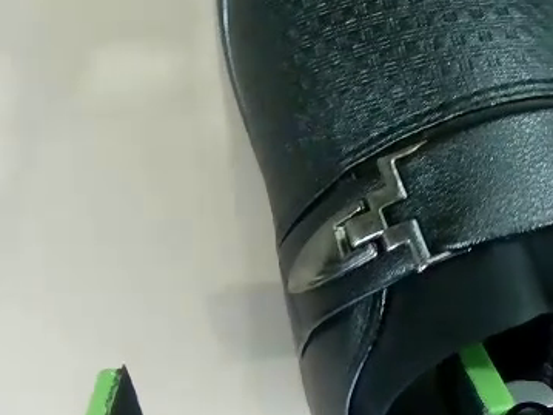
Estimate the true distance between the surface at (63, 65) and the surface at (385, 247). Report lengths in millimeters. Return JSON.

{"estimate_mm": 104}

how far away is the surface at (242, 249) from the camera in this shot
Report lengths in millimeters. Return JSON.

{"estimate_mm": 180}

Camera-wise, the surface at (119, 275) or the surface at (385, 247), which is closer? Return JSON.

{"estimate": "surface at (385, 247)"}

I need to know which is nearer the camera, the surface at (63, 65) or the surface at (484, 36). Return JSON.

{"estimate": "surface at (484, 36)"}

